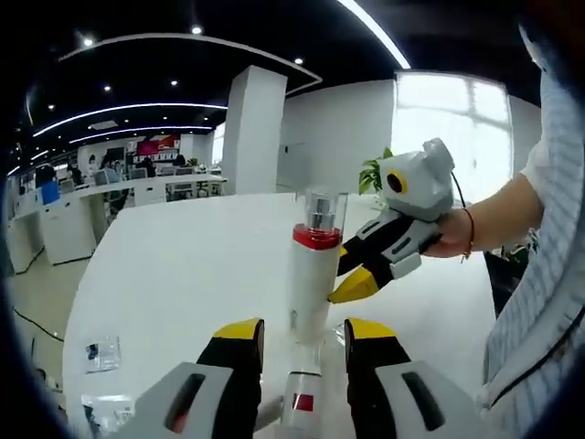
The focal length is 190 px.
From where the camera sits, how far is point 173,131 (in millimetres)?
4347

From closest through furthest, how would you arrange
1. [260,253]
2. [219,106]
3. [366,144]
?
[260,253] < [366,144] < [219,106]

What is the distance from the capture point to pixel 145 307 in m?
0.188

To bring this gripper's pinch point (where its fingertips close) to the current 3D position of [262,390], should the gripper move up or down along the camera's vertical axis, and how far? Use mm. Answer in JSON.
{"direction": "down", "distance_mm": 95}

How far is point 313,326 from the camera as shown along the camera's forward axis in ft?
0.614

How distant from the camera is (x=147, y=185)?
60.77 inches

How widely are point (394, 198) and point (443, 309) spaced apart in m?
0.231

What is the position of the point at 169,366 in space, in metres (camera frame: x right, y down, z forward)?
(-0.134, 0.137, 0.124)

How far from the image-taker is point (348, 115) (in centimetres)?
245.3

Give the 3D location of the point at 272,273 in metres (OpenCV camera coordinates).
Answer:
(-0.050, 0.075, 0.330)

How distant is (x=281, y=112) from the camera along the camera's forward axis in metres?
2.555

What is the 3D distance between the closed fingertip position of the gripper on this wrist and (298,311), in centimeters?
6.8

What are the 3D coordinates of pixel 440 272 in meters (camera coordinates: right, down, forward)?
(0.343, 0.100, 0.378)

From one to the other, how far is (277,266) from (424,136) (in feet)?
8.062

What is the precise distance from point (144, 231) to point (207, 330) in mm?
429

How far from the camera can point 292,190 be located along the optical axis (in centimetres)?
348.4

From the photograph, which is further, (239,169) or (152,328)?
(239,169)

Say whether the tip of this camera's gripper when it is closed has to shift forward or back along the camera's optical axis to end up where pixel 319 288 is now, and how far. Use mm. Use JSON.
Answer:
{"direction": "forward", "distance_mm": 49}

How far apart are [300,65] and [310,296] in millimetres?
3124

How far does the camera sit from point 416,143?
190.3 centimetres

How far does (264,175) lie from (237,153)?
0.554 m

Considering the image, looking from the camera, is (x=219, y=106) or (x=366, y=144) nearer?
(x=366, y=144)

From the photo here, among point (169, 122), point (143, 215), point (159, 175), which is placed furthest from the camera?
point (169, 122)

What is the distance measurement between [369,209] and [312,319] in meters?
0.939

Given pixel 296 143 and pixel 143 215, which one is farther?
pixel 296 143

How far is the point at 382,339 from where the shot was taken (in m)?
0.072

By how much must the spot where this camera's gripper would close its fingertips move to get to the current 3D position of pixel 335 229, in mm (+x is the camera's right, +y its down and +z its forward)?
(33, -52, 45)
